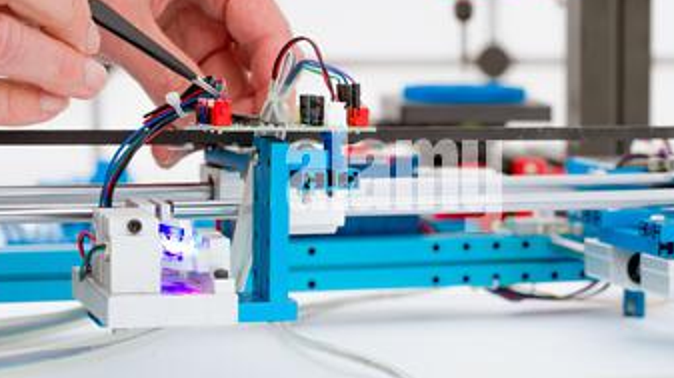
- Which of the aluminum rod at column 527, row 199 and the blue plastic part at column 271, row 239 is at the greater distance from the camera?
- the aluminum rod
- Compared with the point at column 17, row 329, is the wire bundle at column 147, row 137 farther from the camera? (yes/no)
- no
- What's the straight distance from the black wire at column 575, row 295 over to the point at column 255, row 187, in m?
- 0.299 meters
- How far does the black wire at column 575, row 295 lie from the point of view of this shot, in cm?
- 101.3 centimeters
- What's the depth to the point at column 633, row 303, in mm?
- 960 millimeters
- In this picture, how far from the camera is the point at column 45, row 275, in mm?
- 916 millimeters
